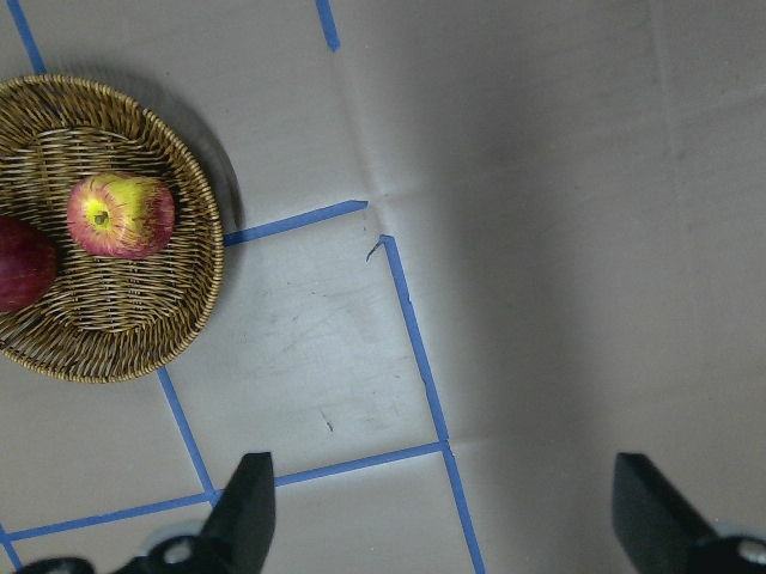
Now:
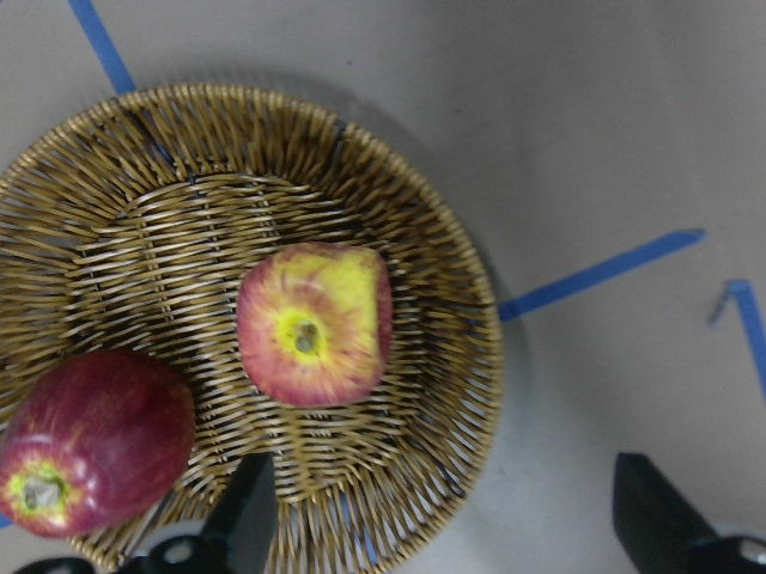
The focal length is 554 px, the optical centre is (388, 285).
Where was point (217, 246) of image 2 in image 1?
[82, 169]
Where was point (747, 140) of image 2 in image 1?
[392, 151]
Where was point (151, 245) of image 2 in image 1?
[44, 163]
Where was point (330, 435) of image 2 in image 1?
[139, 294]
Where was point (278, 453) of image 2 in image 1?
[108, 300]
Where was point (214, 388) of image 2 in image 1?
[74, 254]
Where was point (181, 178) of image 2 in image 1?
[64, 126]
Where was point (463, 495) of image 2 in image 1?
[199, 331]
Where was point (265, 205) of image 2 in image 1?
[111, 148]
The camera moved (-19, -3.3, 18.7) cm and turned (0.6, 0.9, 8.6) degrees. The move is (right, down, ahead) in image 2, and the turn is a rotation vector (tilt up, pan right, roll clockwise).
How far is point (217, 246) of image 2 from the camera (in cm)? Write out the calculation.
Match in image 1: (82, 169)
Lens distortion: small
Corrected for the turn = (82, 169) rotated by (-0.6, -0.9, -8.6) degrees = (57, 222)
Disparity in x = 57 - 217 = -160 px
Pixels from centre = 57 - 388 = -331 px
Depth = (focal length * move right - pixels from centre * move ahead) / disparity = (554 * (-19) - (-331) * 18.7) / (-160) = (-10526 - (-6189.7)) / (-160) = -4336.3 / (-160) = 27.1 cm
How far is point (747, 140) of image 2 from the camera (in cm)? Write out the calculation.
Match in image 1: (392, 151)
Lens distortion: small
Corrected for the turn = (392, 151) rotated by (-0.6, -0.9, -8.6) degrees = (364, 159)
Disparity in x = 364 - 747 = -383 px
Pixels from centre = 364 - 388 = -24 px
Depth = (focal length * move right - pixels from centre * move ahead) / disparity = (554 * (-19) - (-24) * 18.7) / (-383) = (-10526 - (-448.8)) / (-383) = -10077.2 / (-383) = 26.3 cm
